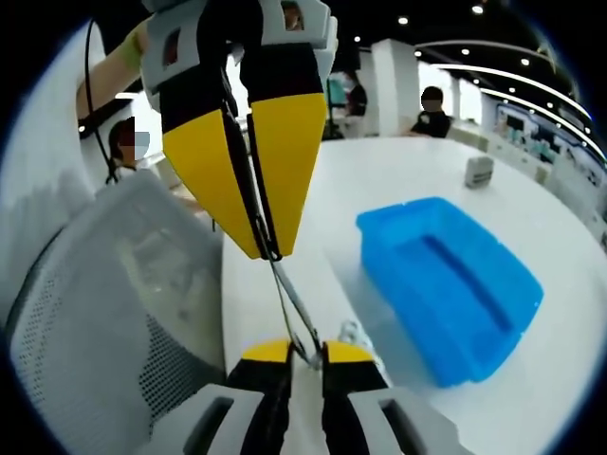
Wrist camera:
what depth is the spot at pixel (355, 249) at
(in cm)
roughly 22.5cm

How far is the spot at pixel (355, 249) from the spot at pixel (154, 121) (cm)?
roughly 477.6cm

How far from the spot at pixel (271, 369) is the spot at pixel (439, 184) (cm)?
roughly 44.2cm

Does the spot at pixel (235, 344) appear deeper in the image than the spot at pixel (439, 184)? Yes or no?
no

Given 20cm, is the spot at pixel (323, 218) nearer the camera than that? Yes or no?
no

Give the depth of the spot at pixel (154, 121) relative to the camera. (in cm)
roughly 269.7cm

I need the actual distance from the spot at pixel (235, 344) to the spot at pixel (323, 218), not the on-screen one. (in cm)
roughly 20.0cm

